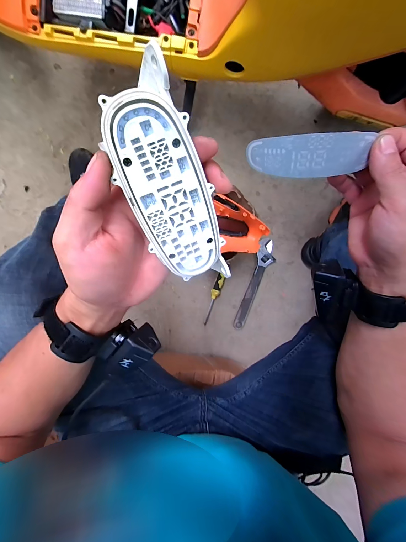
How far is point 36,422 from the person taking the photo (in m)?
0.251

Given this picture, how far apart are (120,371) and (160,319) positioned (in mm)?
383

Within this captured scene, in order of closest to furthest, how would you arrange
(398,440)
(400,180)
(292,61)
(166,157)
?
(166,157) < (400,180) < (398,440) < (292,61)

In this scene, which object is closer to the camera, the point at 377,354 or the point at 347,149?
the point at 347,149

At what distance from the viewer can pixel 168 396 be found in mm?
422

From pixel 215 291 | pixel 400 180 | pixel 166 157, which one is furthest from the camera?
pixel 215 291

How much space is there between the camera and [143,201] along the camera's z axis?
15.9 centimetres

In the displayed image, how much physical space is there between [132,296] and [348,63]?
54.4 cm

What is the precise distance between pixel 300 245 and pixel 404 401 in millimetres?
572

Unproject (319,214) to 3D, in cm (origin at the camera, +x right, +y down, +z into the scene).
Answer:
(38.6, -18.8, 77.7)

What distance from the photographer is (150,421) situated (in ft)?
1.251

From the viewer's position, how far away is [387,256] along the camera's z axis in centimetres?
19.9

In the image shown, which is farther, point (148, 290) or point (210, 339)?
point (210, 339)

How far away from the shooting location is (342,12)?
0.363m

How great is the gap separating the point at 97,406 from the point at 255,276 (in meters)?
0.554

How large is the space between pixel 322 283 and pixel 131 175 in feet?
0.721

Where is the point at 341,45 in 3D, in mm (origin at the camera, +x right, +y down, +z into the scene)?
(232, -379, 390)

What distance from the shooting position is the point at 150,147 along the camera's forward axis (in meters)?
0.139

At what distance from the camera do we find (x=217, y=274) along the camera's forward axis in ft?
2.429

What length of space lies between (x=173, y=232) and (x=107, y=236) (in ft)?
0.151

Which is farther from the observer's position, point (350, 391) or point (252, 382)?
point (252, 382)

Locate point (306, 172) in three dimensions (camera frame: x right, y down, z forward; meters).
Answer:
(0.100, -0.095, 0.226)

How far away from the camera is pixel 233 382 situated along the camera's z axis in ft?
1.567
